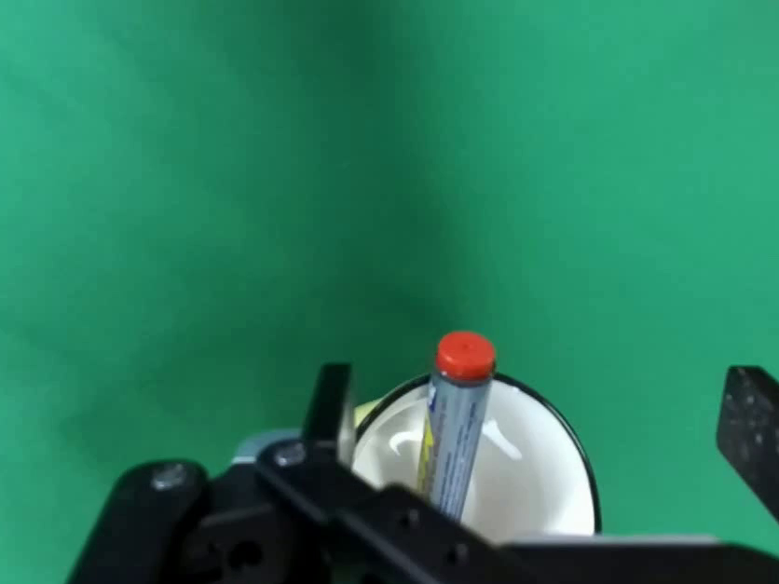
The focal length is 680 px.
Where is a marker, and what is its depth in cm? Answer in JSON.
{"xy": [458, 427], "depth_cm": 19.7}
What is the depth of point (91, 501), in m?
0.244
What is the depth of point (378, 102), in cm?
32.3
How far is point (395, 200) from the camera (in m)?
0.315
